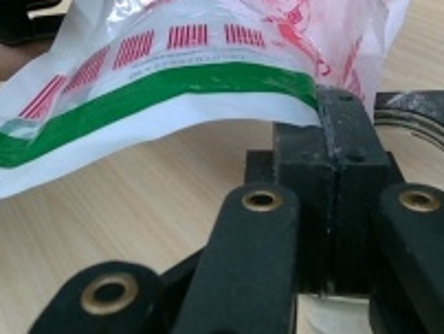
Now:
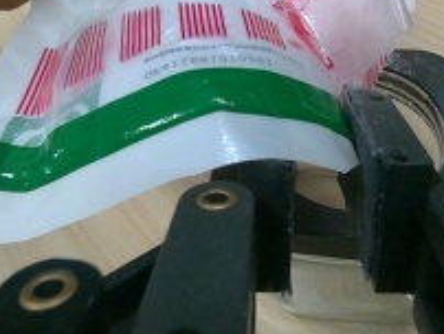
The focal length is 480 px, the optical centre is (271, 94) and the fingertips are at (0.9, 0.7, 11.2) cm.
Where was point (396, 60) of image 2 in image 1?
[420, 101]
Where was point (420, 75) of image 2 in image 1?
out of view
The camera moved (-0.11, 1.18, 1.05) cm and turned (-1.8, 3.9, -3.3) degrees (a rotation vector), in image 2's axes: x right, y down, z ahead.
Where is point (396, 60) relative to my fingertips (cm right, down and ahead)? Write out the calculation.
In image 1: (420, 101)
Lens distortion: small
With the camera's turn undone = (420, 101) rotated by (1.8, -3.9, 3.3) degrees = (385, 93)
Parallax in y = 93 − 60 = 33 px
Pixels from centre = 93 − 94 = -1 px
Depth = (focal length × move down − pixels from centre × move ahead) / parallax = (480 × 1.18 − (-1) × 1.05) / 33 = (566.4 − (-1.05)) / 33 = 567.45 / 33 = 17.2 cm
Right of the camera = (x − centre x) × depth / focal length = (396 − 271) × 17.2 / 480 = 4.5 cm
Down from the camera = (y − centre y) × depth / focal length = (60 − 94) × 17.2 / 480 = -1.2 cm
From the fingertips = (right, down, depth) − fingertips = (4.5, -1.2, 17.2) − (0.9, 0.7, 11.2) = (3.6, -1.9, 6.0) cm
Would the fingertips close on that exact spot? no
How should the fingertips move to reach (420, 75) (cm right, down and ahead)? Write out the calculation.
In image 1: out of view, so can't triangulate
Estimated depth ≈ 16.2 cm
Right of the camera = (x − centre x) × depth / focal length = (420 − 271) × 16.2 / 480 = 5.0 cm
Down from the camera = (y − centre y) × depth / focal length = (75 − 94) × 16.2 / 480 = -0.6 cm
From the fingertips = (right, down, depth) − fingertips = (5.0, -0.6, 16.2) − (0.9, 0.7, 11.2) = (4.1, -1.3, 5.0) cm
Would the fingertips close on that exact spot? no
